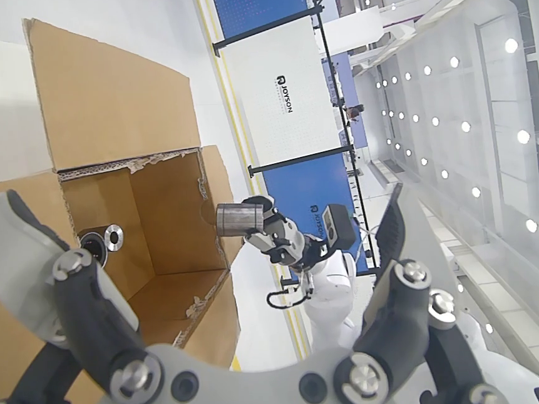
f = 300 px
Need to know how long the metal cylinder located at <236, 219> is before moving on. 70 millimeters.
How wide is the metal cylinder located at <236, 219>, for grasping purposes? 48 millimeters.
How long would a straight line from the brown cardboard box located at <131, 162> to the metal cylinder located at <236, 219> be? 175 millimeters.
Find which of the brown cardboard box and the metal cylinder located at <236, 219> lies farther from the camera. The metal cylinder.
